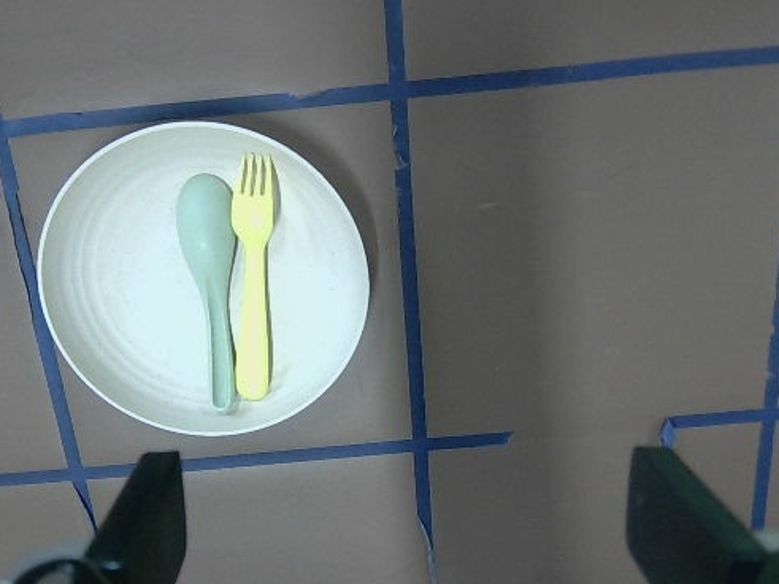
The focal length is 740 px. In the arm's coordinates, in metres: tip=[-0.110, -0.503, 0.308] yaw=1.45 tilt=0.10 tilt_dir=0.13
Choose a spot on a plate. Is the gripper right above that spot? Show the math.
Plate: at (124, 291)
Spot straight below the gripper: (368, 201)
Offset right in the picture ≈ -0.155 m
Offset up in the picture ≈ -0.053 m
Picture right, in the arm's axes = (cos(yaw), sin(yaw)) = (cos(1.45), sin(1.45)) = (0.121, 0.993)
Picture up, in the arm's axes = (-sin(yaw), cos(yaw)) = (-0.993, 0.121)
Move = offset right · picture right + offset up · picture up = -0.155 · (0.121, 0.993) + (-0.053) · (-0.993, 0.121) = (0.034, -0.160) m
New position = tip + move = (-0.110, -0.503) + (0.034, -0.160) = (-0.076, -0.663) m
Distance to move = √(0.034² + (-0.160)²) = 0.164 m
Lined up (within 0.02 m)? 0.164 ≥ 0.02, so no
